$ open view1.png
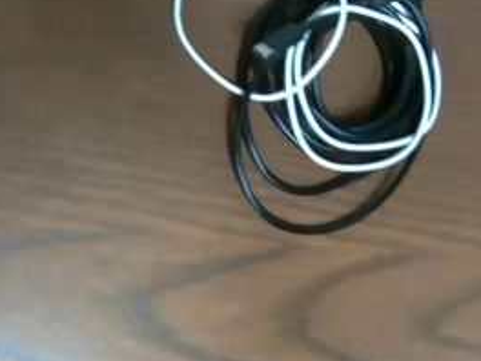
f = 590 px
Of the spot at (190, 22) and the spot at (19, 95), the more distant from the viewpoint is the spot at (190, 22).
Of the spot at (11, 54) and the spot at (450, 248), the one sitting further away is the spot at (450, 248).
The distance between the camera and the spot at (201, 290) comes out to 12.7 in.
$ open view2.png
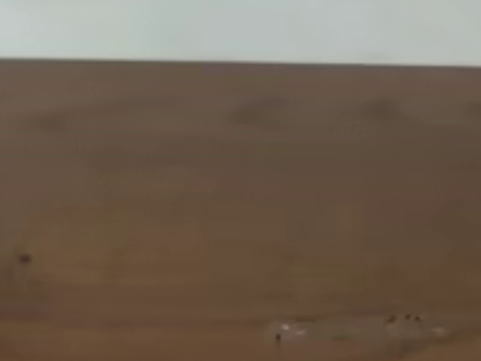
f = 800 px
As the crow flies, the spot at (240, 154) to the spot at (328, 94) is 4.3 in.
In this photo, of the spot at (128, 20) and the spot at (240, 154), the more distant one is the spot at (128, 20).
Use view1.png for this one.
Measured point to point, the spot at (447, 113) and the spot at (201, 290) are 7.7 in apart.
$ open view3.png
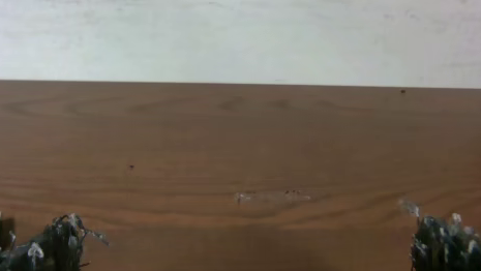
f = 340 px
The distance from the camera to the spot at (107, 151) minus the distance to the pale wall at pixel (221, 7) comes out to -5.0 in.
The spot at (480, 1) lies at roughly 22.0 in from the camera.
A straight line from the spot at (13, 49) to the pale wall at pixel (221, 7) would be 14.4 in long.
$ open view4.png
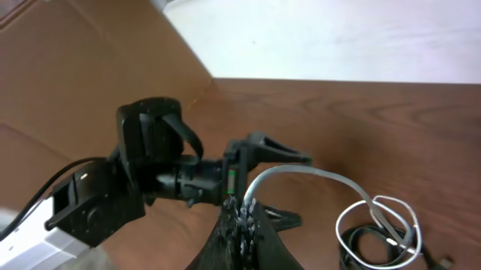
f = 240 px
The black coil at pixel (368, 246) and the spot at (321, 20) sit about 20.5 in from each other.
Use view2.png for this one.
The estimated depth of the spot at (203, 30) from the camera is 23.9 in.
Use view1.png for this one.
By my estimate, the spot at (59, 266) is 11.4 in from the camera.
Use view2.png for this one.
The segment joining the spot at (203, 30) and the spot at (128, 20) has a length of 2.3 in.
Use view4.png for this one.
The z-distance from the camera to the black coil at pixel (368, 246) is 18.0 in.
